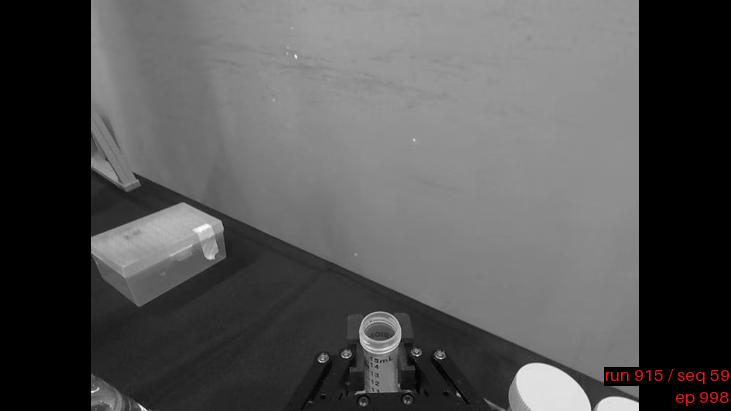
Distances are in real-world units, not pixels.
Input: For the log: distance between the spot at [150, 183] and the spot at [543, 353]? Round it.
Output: ~87 cm
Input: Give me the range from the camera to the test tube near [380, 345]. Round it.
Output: ~13 cm
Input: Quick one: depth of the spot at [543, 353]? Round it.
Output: ~74 cm
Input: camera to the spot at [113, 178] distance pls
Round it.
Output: ~58 cm
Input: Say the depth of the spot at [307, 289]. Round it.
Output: ~39 cm
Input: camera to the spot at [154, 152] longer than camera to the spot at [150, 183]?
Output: Yes
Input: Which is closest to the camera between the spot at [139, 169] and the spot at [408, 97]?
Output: The spot at [408, 97]
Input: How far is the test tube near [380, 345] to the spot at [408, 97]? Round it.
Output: ~60 cm
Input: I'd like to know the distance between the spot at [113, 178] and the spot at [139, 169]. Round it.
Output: ~102 cm
